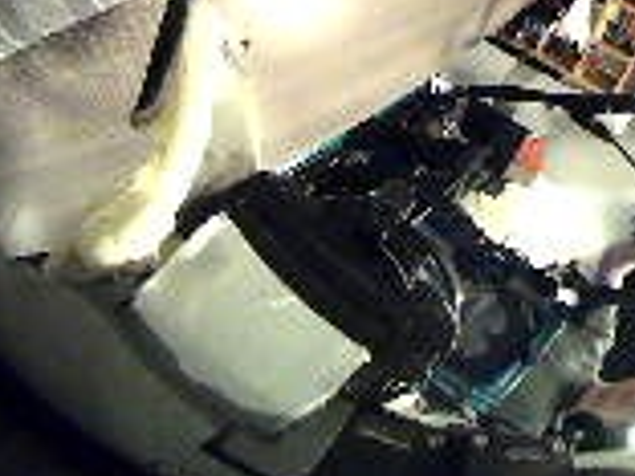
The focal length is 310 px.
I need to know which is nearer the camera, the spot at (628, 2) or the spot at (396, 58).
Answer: The spot at (396, 58).
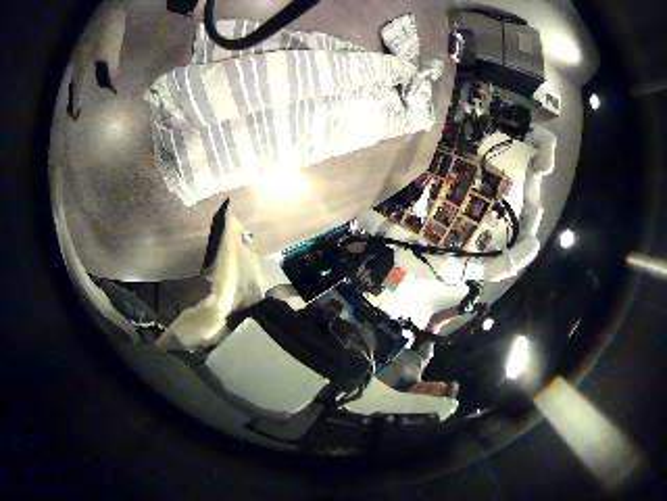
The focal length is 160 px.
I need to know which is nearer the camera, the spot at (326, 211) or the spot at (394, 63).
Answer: The spot at (394, 63).
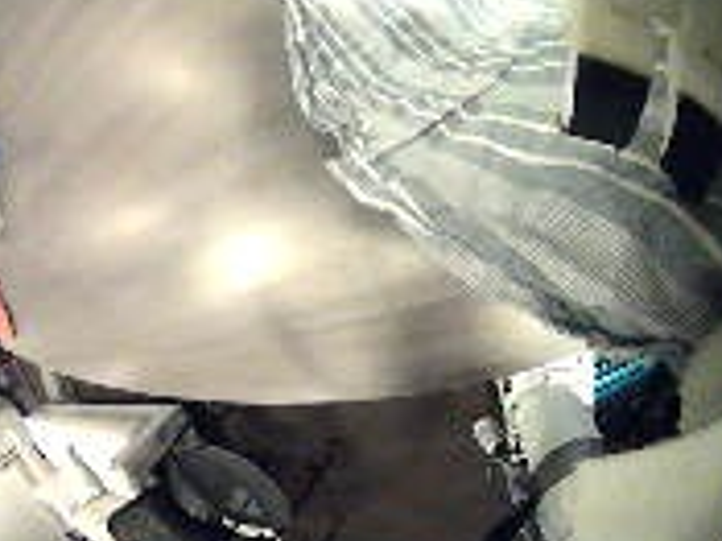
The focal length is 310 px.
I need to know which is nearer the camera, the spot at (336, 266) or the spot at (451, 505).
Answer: The spot at (336, 266).
